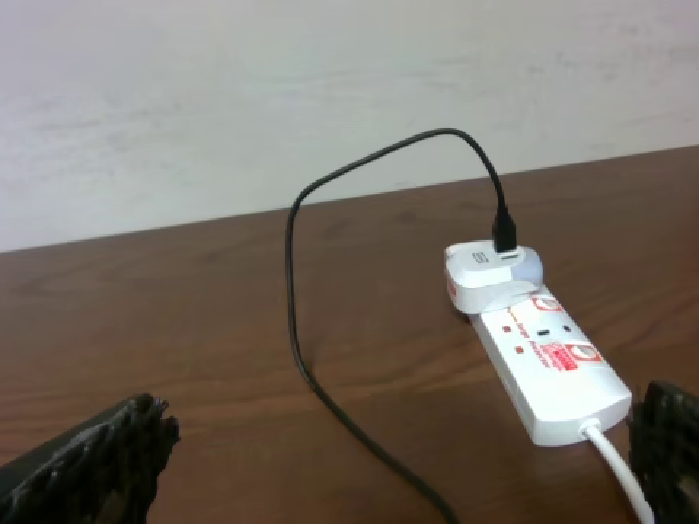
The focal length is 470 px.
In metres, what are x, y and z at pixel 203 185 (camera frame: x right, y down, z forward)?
(-0.176, -0.093, 0.590)

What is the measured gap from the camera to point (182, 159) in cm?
57.3

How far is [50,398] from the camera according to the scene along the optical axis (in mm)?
371

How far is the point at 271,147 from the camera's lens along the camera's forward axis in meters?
0.573

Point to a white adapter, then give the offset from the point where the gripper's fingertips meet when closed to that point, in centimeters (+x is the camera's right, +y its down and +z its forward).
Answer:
(492, 272), offset (9.9, -2.6, 24.7)

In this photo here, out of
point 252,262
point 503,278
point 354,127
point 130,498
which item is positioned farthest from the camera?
point 354,127

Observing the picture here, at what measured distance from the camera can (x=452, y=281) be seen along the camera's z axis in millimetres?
356

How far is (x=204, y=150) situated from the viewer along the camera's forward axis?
570 mm

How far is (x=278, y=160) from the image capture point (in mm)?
582

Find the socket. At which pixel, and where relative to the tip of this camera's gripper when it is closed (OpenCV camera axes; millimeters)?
(546, 357), offset (119, 27, 198)

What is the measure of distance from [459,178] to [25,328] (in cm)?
50.1

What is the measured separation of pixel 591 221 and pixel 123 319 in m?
0.473

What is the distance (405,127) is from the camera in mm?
571

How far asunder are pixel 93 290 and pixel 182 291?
0.334 feet

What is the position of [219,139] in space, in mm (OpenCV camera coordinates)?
(-150, -144, 564)

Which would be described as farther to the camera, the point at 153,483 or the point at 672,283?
the point at 672,283

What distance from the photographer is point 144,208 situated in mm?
600

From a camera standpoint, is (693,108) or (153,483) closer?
(153,483)

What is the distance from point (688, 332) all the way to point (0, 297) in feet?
2.094
